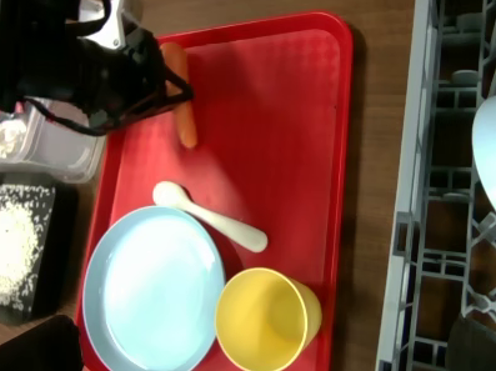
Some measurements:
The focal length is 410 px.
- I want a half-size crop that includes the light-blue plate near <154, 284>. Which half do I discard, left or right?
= right
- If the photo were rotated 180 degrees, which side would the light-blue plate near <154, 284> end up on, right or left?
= right
